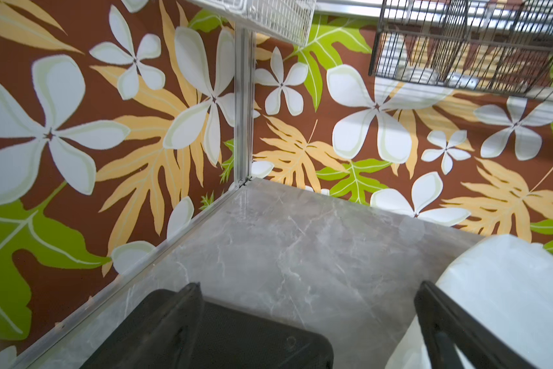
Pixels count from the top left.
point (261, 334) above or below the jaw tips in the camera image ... below
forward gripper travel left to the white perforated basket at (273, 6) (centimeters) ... 28.3
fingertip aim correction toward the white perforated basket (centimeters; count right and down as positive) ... (-4.4, -14.0)
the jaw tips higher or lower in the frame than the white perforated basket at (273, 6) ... lower
